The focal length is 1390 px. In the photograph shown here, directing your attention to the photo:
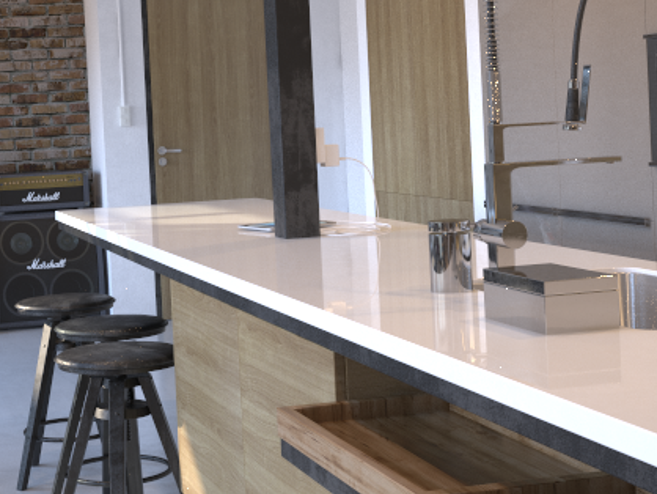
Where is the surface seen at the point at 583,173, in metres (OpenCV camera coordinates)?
(0.90, -0.26, 5.09)

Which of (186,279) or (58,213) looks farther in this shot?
(58,213)

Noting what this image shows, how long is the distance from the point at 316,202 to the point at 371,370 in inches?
54.8

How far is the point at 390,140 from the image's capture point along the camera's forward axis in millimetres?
6744

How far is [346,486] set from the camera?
6.94ft

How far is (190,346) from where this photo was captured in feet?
11.2

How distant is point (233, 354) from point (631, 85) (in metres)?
2.23

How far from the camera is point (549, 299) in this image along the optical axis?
211cm

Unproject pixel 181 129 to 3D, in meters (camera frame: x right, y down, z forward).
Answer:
(-0.90, -0.72, 8.50)

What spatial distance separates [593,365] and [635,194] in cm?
302

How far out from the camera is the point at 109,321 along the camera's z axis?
4285mm

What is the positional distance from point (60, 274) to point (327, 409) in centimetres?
623

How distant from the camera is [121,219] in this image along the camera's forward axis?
4.75 metres

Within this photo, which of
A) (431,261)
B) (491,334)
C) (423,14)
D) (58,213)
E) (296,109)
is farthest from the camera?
(423,14)

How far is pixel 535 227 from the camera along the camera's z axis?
5.47 meters

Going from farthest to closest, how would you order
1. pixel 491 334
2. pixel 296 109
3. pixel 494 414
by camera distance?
pixel 296 109, pixel 491 334, pixel 494 414

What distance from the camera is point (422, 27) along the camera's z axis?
629cm

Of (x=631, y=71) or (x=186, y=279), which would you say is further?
(x=631, y=71)

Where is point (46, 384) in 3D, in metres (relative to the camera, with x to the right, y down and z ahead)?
(-0.98, 0.48, 4.80)

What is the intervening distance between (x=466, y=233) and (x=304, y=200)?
124 centimetres

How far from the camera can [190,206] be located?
525 centimetres

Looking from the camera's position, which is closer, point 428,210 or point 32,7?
point 428,210

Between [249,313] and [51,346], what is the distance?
2.06 metres
